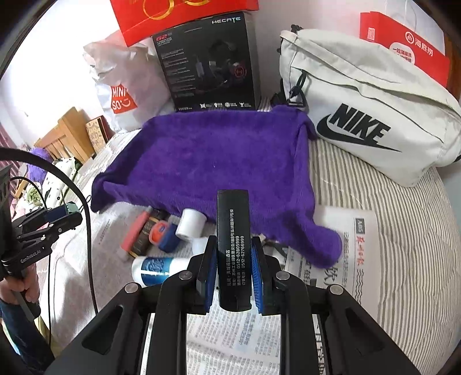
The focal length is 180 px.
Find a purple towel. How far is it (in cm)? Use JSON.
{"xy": [175, 167], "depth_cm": 28.1}
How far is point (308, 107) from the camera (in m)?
0.243
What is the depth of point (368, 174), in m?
0.223
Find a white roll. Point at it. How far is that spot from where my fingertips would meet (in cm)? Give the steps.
Where the fingertips would meet: pixel (235, 245), depth ≈ 12.9 cm
White roll: pixel (192, 220), depth ≈ 19.1 cm
Ahead = object depth - fingertip depth = 19.1 - 12.9 = 6.2 cm
Right of the fingertips ≈ -4.7 cm
Down from the fingertips ≈ -1.0 cm
Distance = sqrt(ahead^2 + right^2 + down^2) = sqrt(6.2^2 + (-4.7)^2 + (-1.0)^2) = 7.8 cm
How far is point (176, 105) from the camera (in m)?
0.397
